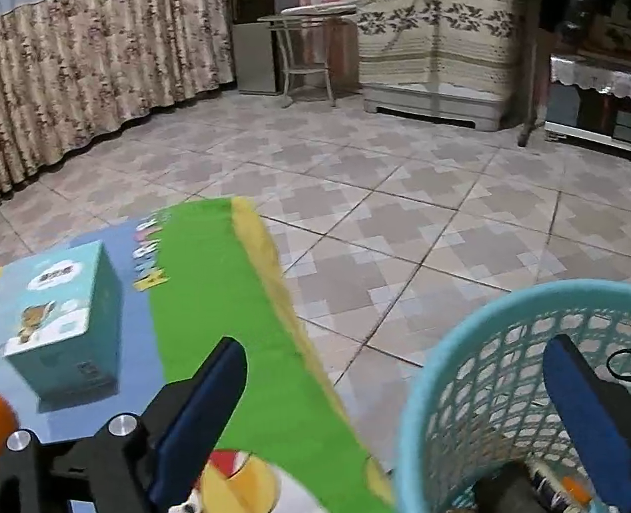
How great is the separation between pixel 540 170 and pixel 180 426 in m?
1.671

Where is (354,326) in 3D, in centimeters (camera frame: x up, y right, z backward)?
(-15.7, 8.5, -92.2)

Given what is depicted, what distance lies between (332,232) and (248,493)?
3.491ft

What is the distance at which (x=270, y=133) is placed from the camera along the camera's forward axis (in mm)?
1967

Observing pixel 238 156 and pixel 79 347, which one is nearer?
pixel 79 347

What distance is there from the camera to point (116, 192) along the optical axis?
1.660m

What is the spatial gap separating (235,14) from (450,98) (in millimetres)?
1651

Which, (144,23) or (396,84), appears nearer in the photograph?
(396,84)

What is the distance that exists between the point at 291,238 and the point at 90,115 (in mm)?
1777

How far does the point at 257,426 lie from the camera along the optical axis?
213 millimetres

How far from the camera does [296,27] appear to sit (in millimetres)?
2243

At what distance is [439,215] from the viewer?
1239 millimetres

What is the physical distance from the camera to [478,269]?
101.8cm

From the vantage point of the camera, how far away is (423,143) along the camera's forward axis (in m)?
1.708

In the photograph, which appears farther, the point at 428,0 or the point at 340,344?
the point at 428,0

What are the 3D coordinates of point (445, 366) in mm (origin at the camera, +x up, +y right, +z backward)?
(-60, 67, -207)

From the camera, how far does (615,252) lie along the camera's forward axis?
3.213ft

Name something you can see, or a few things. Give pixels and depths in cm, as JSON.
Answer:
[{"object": "colourful play mat", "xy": [233, 315], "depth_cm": 28.8}, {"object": "teal box", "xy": [66, 322], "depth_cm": 22.7}, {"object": "teal plastic basket", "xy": [426, 408], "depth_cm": 18.8}]
